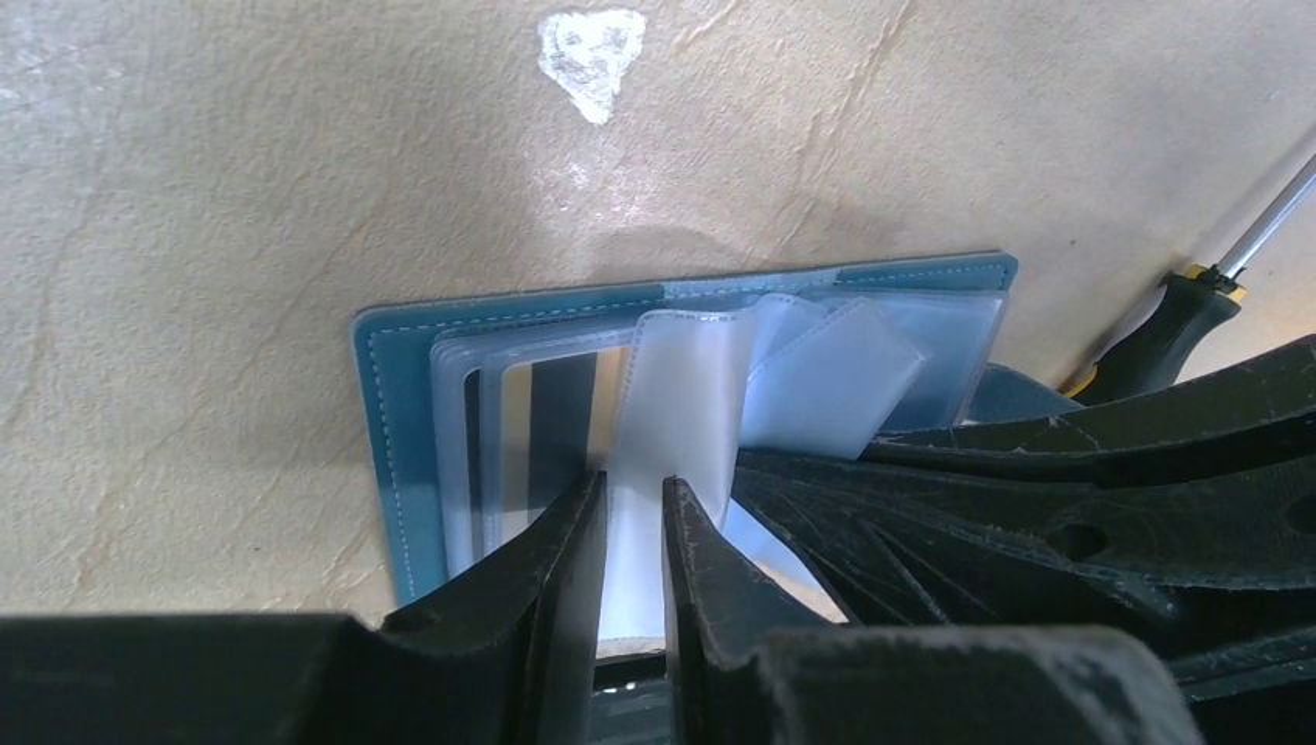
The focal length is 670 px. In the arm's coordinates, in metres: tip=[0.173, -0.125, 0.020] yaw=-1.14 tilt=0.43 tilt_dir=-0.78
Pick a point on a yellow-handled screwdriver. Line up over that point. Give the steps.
Yellow-handled screwdriver: at (1139, 365)
Going straight down, the gripper lands at: (629, 482)
Gap right in the picture ≈ 0.178 m
Gap up in the picture ≈ -0.020 m, ignoring height (the point only appears above the landing spot because of the viewpoint)
Picture right, in the arm's axes = (cos(yaw), sin(yaw)) = (cos(-1.14), sin(-1.14)) = (0.418, -0.909)
Picture up, in the arm's axes = (-sin(yaw), cos(yaw)) = (0.909, 0.418)
Move = gap right × picture right + gap up × picture up = 0.178 × (0.418, -0.909) + (-0.020) × (0.909, 0.418) = (0.056, -0.170) m
Target = tip + move = (0.173, -0.125) + (0.056, -0.170) = (0.229, -0.295) m
Length of the move = √(0.056² + (-0.170)²) = 0.179 m
Already lined up (within 0.02 m)? 0.179 ≥ 0.02, so no
